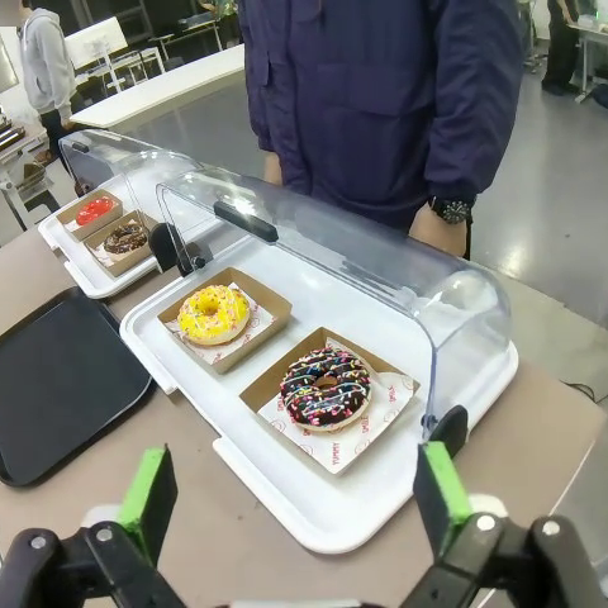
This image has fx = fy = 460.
[request] Ignore everything else; how wide is the yellow donut at pixel (x=213, y=317), in centimetres?
[reply] About 8.8 cm
